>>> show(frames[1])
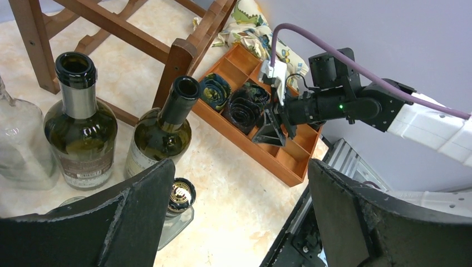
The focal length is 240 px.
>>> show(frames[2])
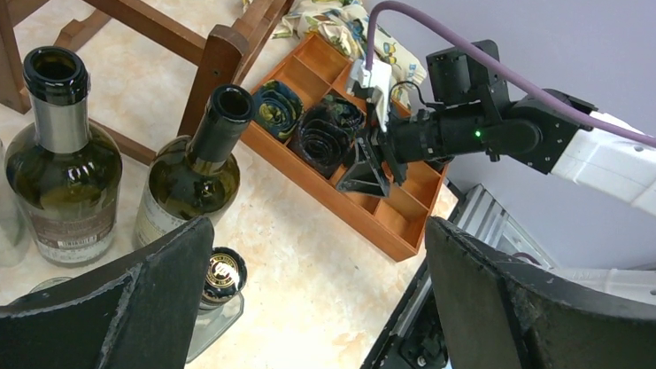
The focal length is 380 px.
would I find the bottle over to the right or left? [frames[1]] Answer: Left
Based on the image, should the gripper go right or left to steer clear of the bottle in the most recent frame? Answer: Right
